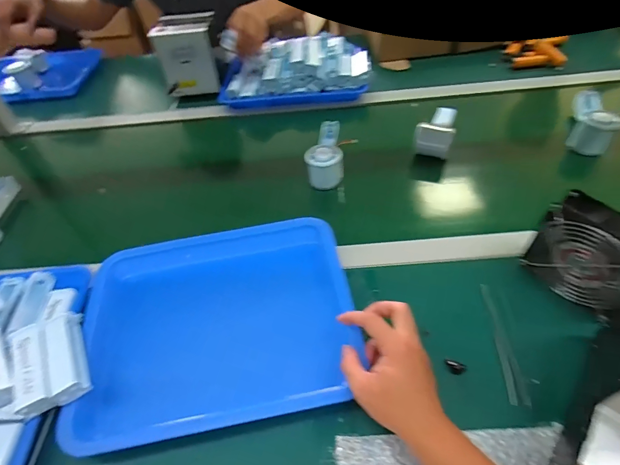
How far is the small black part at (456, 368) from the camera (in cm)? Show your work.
Opposite edges: (444, 363), (466, 369)
Actual size ≈ 2.6 cm
Apparent size = √((466 - 444)² + (369 - 363)²) = 23 px
Focal length ≈ 370 px
Depth = focal length · actual size / apparent size = 370 · 2.6 / 23 = 41.8 cm
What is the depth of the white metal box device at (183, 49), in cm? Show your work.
Opposite edges: (179, 14), (187, 95)
Actual size ≈ 19.4 cm
Apparent size = √((187 - 179)² + (95 - 14)²) = 81 px
Depth = focal length · actual size / apparent size = 370 · 19.4 / 81 = 88.6 cm
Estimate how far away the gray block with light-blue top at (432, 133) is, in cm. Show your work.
Opposite edges: (441, 107), (441, 159)
Actual size ≈ 9.8 cm
Apparent size = 159 - 107 = 52 px
Depth = focal length · actual size / apparent size = 370 · 9.8 / 52 = 69.7 cm
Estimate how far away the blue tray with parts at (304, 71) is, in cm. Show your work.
Opposite edges: (226, 75), (371, 65)
Actual size ≈ 34.5 cm
Apparent size = √((371 - 226)² + (75 - 65)²) = 145 px
Depth = focal length · actual size / apparent size = 370 · 34.5 / 145 = 88.0 cm
